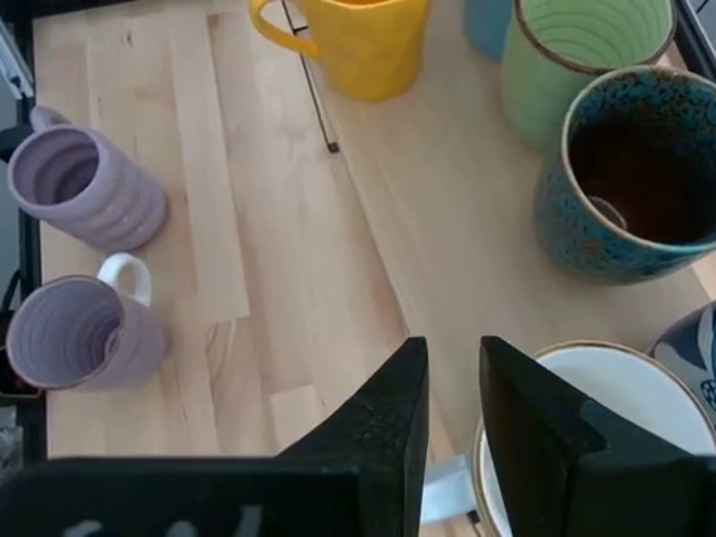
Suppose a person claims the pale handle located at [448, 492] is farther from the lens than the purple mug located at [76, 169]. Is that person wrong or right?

wrong

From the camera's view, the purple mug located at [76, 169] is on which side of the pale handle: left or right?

left

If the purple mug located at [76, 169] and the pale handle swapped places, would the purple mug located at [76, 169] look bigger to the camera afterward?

yes

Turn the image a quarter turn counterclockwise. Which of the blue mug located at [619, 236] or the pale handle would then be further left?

the blue mug

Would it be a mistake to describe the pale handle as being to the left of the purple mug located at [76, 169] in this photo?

yes

